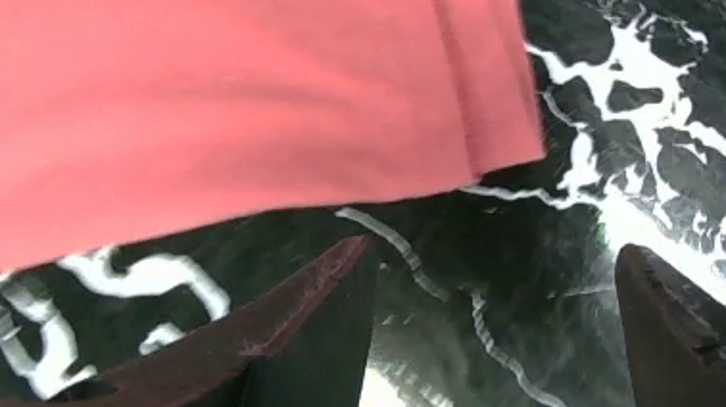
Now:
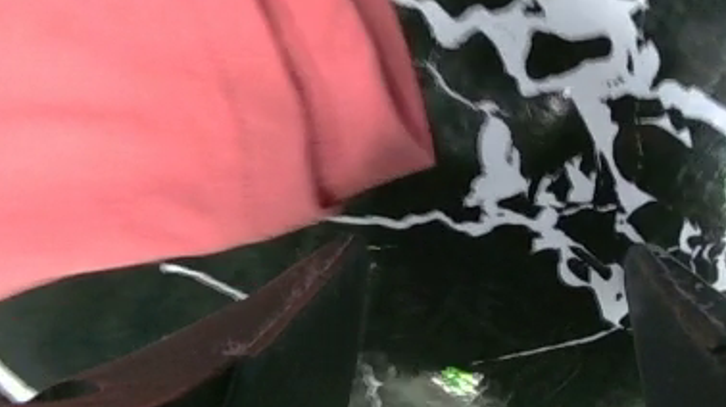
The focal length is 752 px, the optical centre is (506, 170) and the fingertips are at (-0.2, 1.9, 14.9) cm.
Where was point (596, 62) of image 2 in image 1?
[652, 104]
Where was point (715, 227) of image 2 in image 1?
[715, 217]
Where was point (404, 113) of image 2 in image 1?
[527, 122]
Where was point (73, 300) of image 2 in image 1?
[268, 230]
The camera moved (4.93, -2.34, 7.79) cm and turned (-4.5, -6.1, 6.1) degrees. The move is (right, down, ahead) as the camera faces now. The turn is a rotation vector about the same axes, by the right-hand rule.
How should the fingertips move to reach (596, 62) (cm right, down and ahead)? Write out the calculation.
Match in image 1: (652, 104)
Lens distortion: small
Without the rotation = (652, 104) rotated by (4.5, 6.1, -6.1) degrees = (728, 21)
Shift in x = 728 - 596 = 132 px
Pixels from centre = 728 - 506 = 222 px
Depth = (focal length * move right - pixels from centre * move ahead) / shift = (752 * 4.93 - 222 * 7.79) / 132 = (3707.36 - 1729.38) / 132 = 1977.98 / 132 = 15.0 cm
Right of the camera = (x - centre x) * depth / focal length = (596 - 506) * 15.0 / 752 = 1.8 cm
Down from the camera = (y - centre y) * depth / focal length = (62 - 170) * 15.0 / 752 = -2.2 cm
From the fingertips = (right, down, depth) - fingertips = (1.8, -2.2, 15.0) - (-0.2, 1.9, 14.9) = (2.0, -4.1, 0.1) cm
Would the fingertips close on that exact spot? no
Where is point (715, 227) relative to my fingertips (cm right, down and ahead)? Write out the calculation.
Match in image 1: (715, 217)
Lens distortion: small
Without the rotation = (715, 217) rotated by (4.5, 6.1, -6.1) degrees = (805, 131)
Shift in y = 131 - 227 = -96 px
Pixels from centre = 131 - 170 = -39 px
Depth = (focal length * move down - pixels from centre * move ahead) / shift = (752 * (-2.34) - (-39) * 7.79) / (-96) = (-1759.68 - (-303.81)) / (-96) = -1455.87 / (-96) = 15.2 cm
Right of the camera = (x - centre x) * depth / focal length = (715 - 506) * 15.2 / 752 = 4.2 cm
Down from the camera = (y - centre y) * depth / focal length = (227 - 170) * 15.2 / 752 = 1.2 cm
From the fingertips = (right, down, depth) - fingertips = (4.2, 1.2, 15.2) - (-0.2, 1.9, 14.9) = (4.4, -0.7, 0.3) cm
Would the fingertips close on that exact spot? maybe
